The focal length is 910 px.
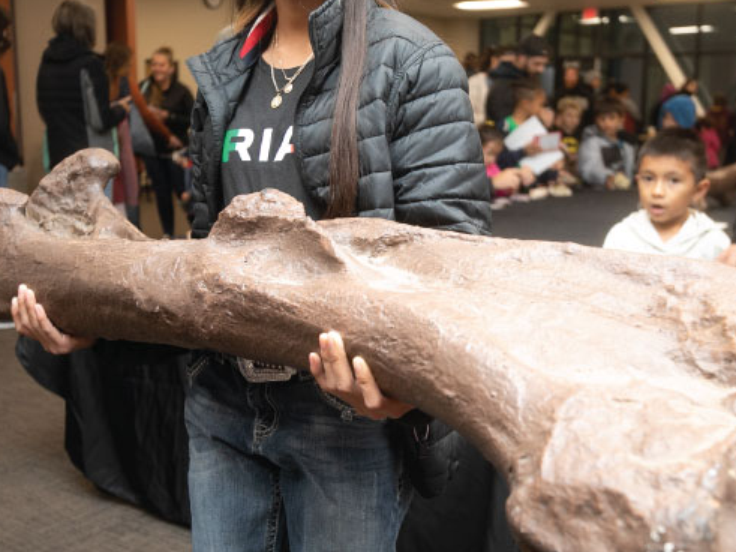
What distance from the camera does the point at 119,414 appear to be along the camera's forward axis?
2.67 m

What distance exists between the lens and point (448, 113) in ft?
3.70

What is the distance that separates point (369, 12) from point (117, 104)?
3838 millimetres

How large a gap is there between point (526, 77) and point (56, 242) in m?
4.46

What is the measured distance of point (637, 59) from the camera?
1624 centimetres

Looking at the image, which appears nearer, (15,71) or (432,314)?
(432,314)

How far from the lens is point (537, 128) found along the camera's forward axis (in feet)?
16.4

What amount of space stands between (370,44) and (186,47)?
40.3ft

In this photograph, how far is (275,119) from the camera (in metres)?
1.20

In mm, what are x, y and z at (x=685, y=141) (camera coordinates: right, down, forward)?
(823, -350, 2395)

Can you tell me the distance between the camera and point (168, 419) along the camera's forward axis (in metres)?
2.59

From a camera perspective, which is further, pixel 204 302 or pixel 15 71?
pixel 15 71

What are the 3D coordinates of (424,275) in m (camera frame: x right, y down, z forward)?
(0.06, 0.00, 0.98)

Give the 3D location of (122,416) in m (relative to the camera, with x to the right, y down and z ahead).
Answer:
(-0.73, 0.41, 2.67)

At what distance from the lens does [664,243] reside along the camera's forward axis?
238cm

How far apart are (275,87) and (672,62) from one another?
630 inches

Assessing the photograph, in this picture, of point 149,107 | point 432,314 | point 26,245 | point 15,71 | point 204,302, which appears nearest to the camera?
point 432,314

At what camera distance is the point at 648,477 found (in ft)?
2.27

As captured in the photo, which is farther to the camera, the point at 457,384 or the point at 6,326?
the point at 6,326

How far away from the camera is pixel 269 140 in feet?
3.93

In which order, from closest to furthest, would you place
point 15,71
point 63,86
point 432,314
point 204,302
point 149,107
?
point 432,314
point 204,302
point 63,86
point 149,107
point 15,71

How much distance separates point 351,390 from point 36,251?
61cm

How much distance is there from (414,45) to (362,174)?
17cm
